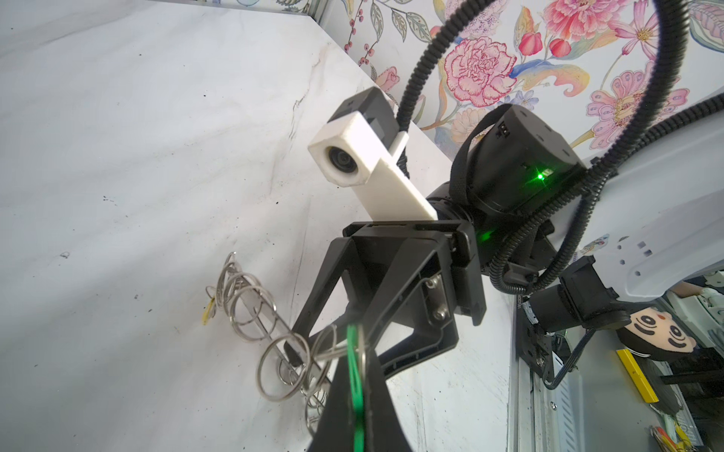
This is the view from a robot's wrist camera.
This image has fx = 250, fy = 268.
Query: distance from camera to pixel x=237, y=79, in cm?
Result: 36.9 cm.
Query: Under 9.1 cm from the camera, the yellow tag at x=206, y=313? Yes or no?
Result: No.
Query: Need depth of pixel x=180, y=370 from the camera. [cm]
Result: 18.0 cm.
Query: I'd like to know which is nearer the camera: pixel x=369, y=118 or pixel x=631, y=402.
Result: Pixel x=369, y=118.
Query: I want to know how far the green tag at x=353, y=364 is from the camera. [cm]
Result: 8.0 cm.
